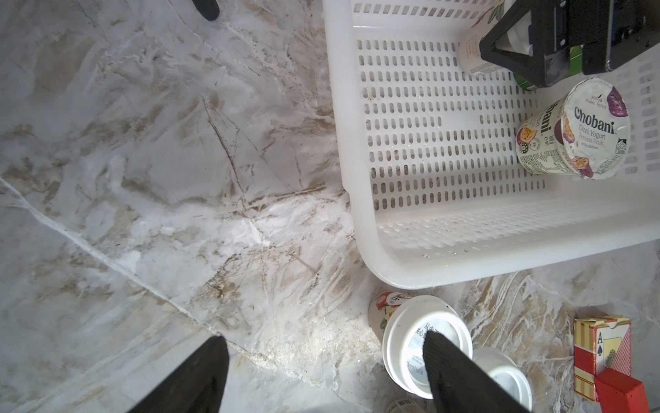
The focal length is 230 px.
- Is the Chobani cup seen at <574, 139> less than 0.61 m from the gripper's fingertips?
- yes
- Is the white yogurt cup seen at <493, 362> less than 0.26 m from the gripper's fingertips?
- yes
